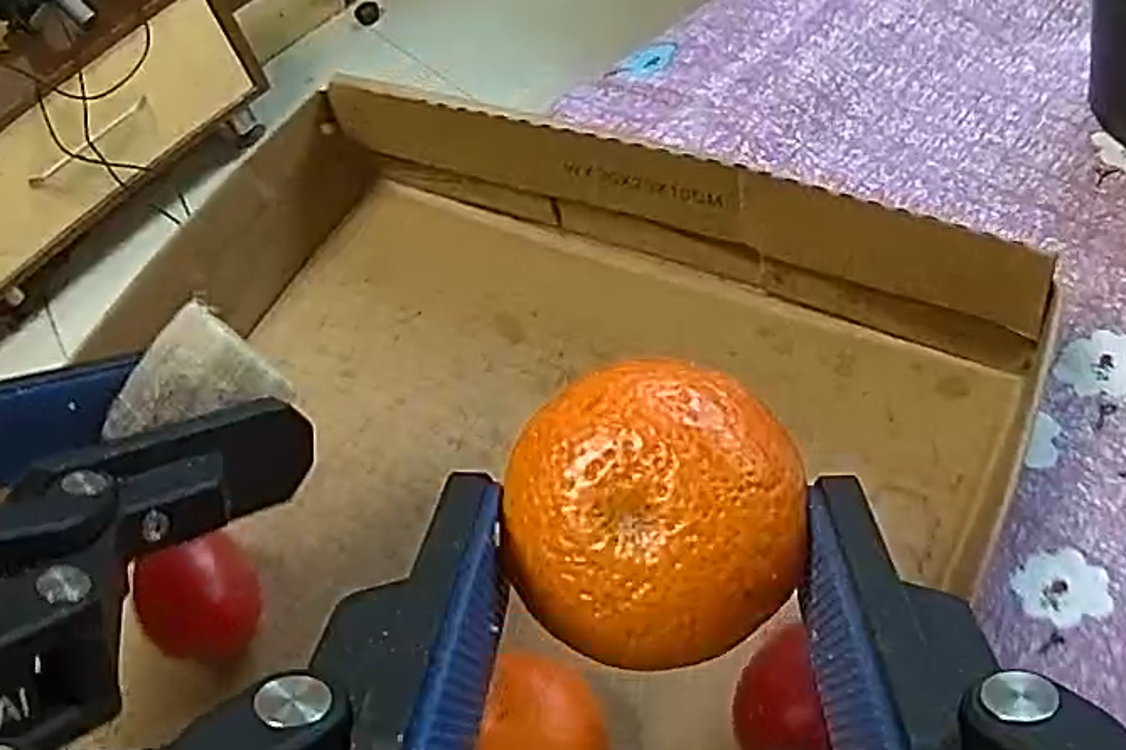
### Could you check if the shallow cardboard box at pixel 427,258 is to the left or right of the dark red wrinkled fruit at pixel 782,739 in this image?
left

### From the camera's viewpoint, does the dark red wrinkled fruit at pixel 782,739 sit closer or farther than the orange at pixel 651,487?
farther

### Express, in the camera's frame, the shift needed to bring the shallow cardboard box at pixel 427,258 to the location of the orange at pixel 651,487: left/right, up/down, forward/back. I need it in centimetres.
6.0 right, 2.1 down, 17.0 back

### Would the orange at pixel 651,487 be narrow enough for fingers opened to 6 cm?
Yes

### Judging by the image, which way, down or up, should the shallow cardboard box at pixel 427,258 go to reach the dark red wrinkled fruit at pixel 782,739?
down

